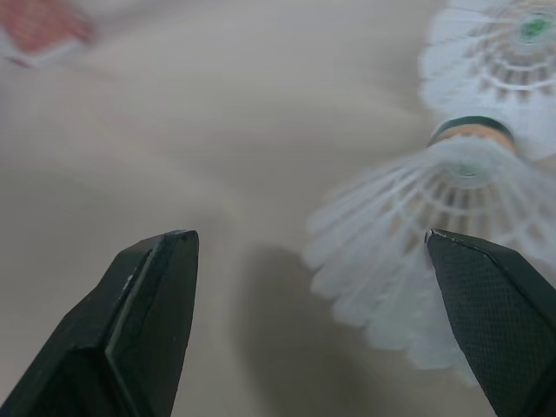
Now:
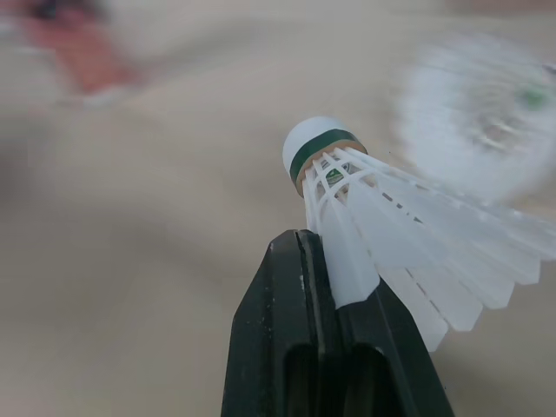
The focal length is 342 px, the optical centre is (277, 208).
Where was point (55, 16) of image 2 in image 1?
out of view
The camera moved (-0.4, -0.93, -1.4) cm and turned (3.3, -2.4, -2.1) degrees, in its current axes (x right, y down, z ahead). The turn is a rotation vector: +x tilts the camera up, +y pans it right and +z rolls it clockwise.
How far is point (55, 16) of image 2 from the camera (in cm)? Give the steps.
Match in image 1: out of view, so can't triangulate
Depth ≈ 23.3 cm
